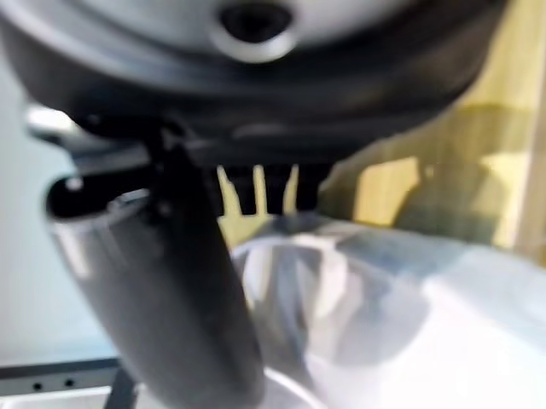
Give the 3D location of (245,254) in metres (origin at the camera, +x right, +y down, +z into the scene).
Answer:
(-0.016, 0.025, 0.158)

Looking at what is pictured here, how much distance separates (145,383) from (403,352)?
0.105 meters

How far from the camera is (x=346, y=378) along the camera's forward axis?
0.466ft

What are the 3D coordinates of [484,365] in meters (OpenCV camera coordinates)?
(0.073, 0.052, 0.085)

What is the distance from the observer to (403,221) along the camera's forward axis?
4.25 inches

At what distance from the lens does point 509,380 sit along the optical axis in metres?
0.081

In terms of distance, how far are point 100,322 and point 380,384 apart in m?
0.130

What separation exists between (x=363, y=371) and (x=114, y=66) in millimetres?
160

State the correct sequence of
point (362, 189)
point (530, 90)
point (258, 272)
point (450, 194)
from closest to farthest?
point (530, 90), point (450, 194), point (362, 189), point (258, 272)

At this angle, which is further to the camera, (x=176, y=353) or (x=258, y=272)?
(x=258, y=272)

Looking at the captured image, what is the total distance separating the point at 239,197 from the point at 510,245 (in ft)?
0.362

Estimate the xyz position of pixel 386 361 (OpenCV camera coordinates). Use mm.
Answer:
(56, 72, 123)

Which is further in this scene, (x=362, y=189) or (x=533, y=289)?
(x=362, y=189)

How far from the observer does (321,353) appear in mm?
157

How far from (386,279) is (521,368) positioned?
0.152ft

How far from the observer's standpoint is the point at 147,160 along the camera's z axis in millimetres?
56

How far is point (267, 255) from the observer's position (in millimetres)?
168

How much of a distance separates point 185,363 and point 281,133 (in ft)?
0.227

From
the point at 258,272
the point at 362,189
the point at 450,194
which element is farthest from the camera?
the point at 258,272

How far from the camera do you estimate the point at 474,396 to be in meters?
0.092

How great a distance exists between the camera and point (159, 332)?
6.6cm

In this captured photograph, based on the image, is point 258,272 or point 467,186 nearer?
point 467,186

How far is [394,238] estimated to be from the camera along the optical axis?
0.339 ft
